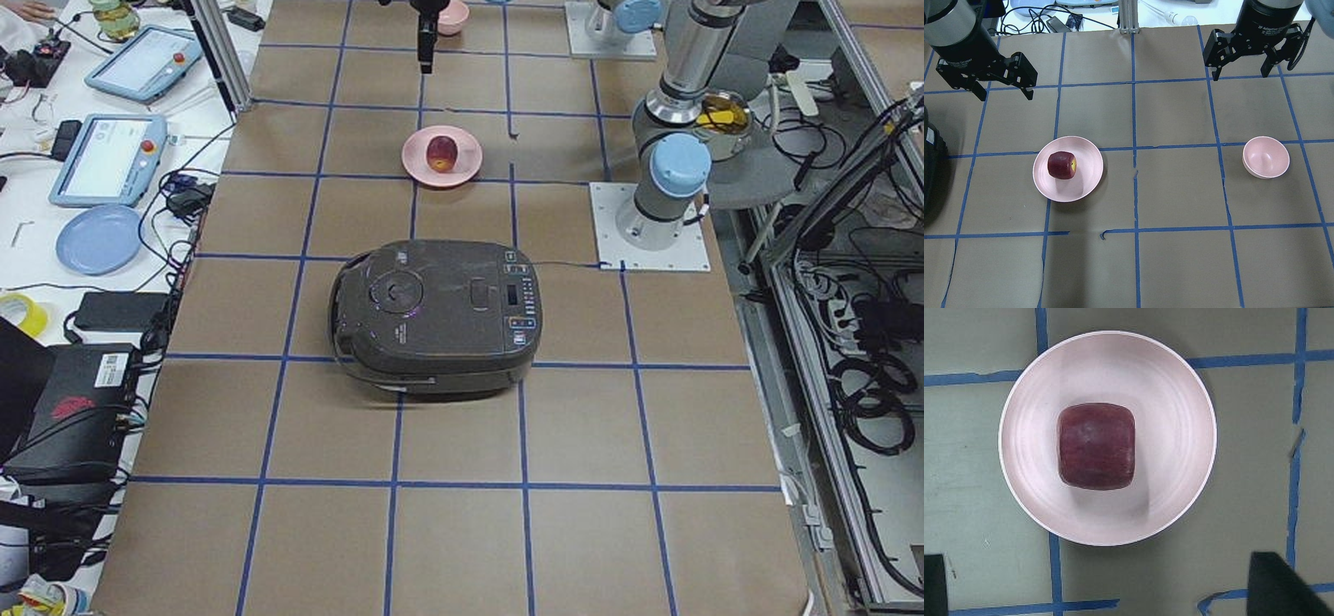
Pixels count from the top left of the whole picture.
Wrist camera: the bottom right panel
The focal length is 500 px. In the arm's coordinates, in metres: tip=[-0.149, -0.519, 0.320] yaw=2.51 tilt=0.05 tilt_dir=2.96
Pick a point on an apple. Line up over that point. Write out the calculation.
Apple: pixel (1096, 445)
Where the gripper would land: (1066, 436)
Error right in the picture ≈ 0.024 m
Error up in the picture ≈ -0.007 m
Picture right, in the arm's axes = (cos(yaw), sin(yaw)) = (cos(2.51), sin(2.51)) = (-0.807, 0.590)
Picture up, in the arm's axes = (-sin(yaw), cos(yaw)) = (-0.590, -0.807)
Move = error right · picture right + error up · picture up = 0.024 · (-0.807, 0.590) + (-0.007) · (-0.590, -0.807) = (-0.015, 0.020) m
Goal = tip + move = (-0.149, -0.519) + (-0.015, 0.020) = (-0.164, -0.499) m
Distance to move = √((-0.015)² + 0.020²) = 0.025 m
Already lined up (within 0.02 m)? 0.025 ≥ 0.02, so no
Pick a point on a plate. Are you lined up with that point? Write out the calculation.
Plate: pixel (1031, 483)
Where the gripper would land: (1066, 436)
Error right in the picture ≈ -0.031 m
Error up in the picture ≈ -0.055 m
Picture right, in the arm's axes = (cos(yaw), sin(yaw)) = (cos(2.51), sin(2.51)) = (-0.807, 0.590)
Picture up, in the arm's axes = (-sin(yaw), cos(yaw)) = (-0.590, -0.807)
Move = error right · picture right + error up · picture up = -0.031 · (-0.807, 0.590) + (-0.055) · (-0.590, -0.807) = (0.057, 0.026) m
Goal = tip + move = (-0.149, -0.519) + (0.057, 0.026) = (-0.092, -0.493) m
Distance to move = √(0.057² + 0.026²) = 0.063 m
Lined up (within 0.02 m)? 0.063 ≥ 0.02, so no
